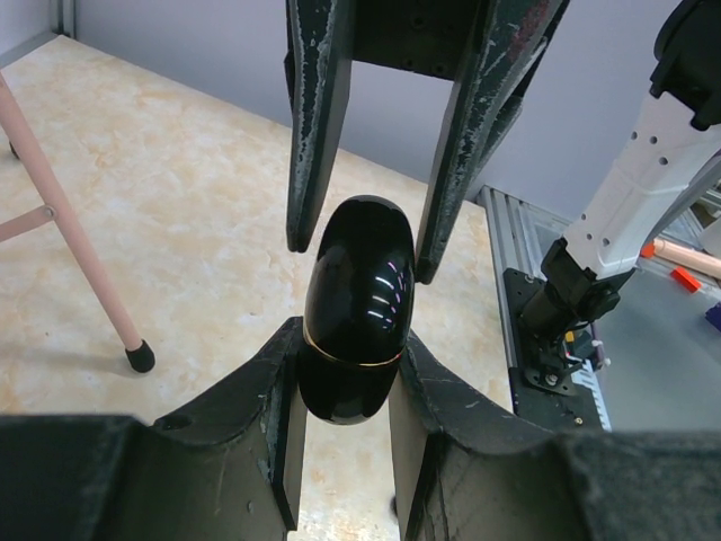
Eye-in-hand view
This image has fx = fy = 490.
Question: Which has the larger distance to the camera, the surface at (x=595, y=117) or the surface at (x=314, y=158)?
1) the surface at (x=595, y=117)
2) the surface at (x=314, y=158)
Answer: 1) the surface at (x=595, y=117)

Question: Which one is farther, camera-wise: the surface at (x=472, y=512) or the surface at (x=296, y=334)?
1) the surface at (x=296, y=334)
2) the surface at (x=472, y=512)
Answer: 1) the surface at (x=296, y=334)

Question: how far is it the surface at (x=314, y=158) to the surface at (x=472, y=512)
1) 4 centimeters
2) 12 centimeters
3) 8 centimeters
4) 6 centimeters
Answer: 3) 8 centimeters

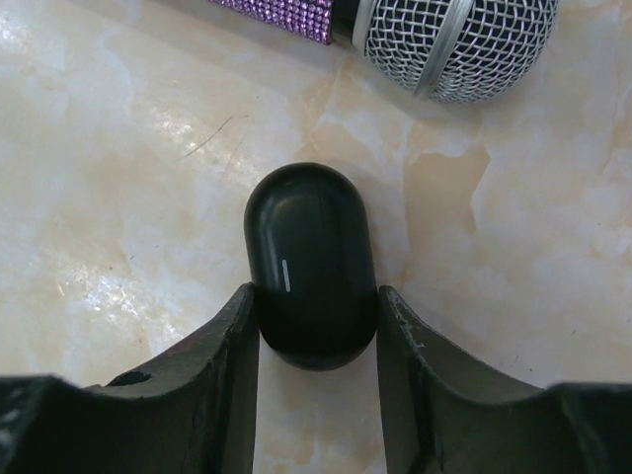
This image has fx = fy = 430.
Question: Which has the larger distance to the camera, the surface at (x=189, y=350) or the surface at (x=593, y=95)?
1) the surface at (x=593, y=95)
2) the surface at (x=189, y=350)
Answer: 1) the surface at (x=593, y=95)

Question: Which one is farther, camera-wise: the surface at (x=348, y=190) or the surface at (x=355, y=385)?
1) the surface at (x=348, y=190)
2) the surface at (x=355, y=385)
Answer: 2) the surface at (x=355, y=385)

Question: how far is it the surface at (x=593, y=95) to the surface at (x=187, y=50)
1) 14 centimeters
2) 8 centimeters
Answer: 1) 14 centimeters

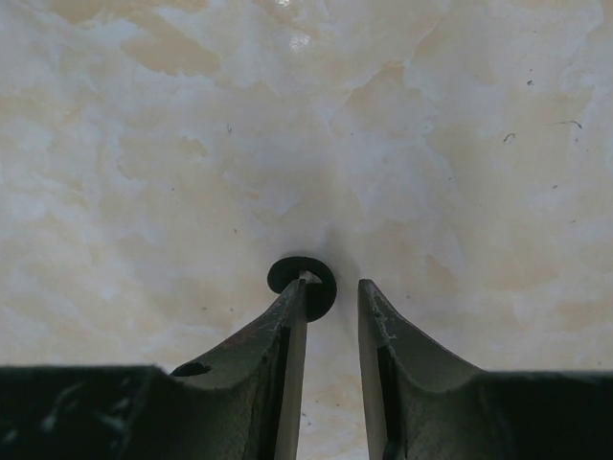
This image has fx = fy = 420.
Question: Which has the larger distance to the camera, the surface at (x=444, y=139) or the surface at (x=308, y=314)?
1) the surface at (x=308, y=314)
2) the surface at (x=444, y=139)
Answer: 1) the surface at (x=308, y=314)

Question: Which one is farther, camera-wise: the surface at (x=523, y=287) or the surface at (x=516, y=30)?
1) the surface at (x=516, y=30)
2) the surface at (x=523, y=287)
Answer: 2) the surface at (x=523, y=287)

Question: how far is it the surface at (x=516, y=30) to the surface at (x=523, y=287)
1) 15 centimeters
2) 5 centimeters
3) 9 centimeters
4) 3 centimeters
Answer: 3) 9 centimeters

